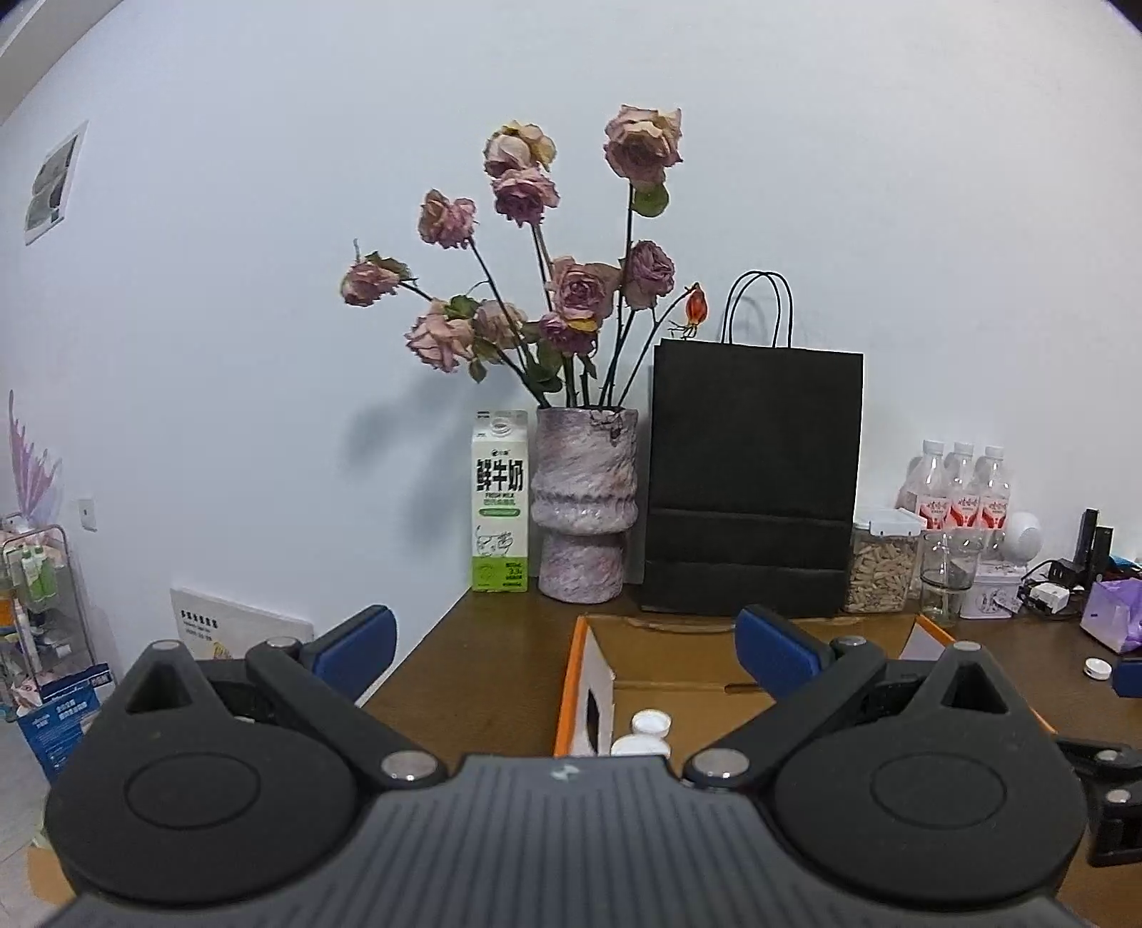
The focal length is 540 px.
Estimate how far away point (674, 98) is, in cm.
64.1
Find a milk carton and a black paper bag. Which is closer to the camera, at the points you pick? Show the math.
Milk carton: at (500, 504), depth ≈ 67.2 cm
Black paper bag: at (754, 479), depth ≈ 60.5 cm
Compare the depths: 60.5 < 67.2
Closer to the camera: black paper bag
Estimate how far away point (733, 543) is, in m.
0.62
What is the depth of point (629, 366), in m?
0.70
